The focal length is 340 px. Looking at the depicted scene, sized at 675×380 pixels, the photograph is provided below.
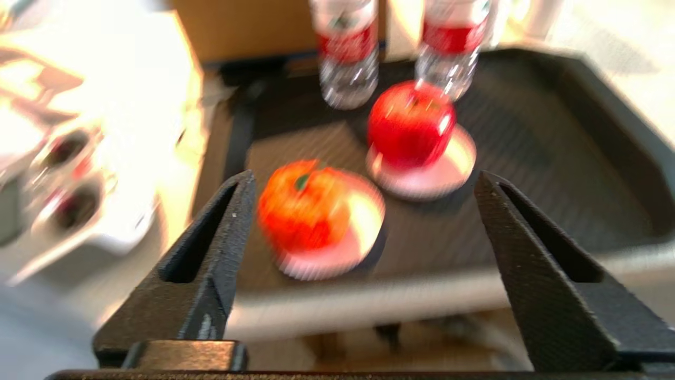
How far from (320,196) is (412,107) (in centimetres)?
12.0

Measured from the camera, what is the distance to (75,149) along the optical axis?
34.3cm

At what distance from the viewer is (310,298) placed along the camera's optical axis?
28.5 centimetres

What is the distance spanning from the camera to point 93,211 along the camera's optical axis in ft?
0.968

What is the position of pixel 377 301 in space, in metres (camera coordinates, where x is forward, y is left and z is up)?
(0.281, -0.033, -0.093)

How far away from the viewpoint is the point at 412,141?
0.302 m

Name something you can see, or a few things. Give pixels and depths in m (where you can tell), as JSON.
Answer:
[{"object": "small pale saucer", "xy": [353, 243]}, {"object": "dark tray", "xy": [579, 158], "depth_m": 0.340}, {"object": "red apple", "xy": [410, 123], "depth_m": 0.296}]

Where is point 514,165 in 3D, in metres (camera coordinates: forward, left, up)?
(0.340, -0.179, 0.023)

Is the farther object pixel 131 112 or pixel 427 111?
pixel 131 112

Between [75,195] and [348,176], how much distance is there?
25.7 centimetres

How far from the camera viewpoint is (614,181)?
0.319m

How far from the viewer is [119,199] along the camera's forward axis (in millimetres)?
308

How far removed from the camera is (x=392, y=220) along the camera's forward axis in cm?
31.6

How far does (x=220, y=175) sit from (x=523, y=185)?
0.298 metres

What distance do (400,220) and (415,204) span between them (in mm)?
23

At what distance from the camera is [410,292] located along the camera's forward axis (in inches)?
11.01

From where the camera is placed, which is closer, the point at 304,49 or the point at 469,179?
the point at 469,179
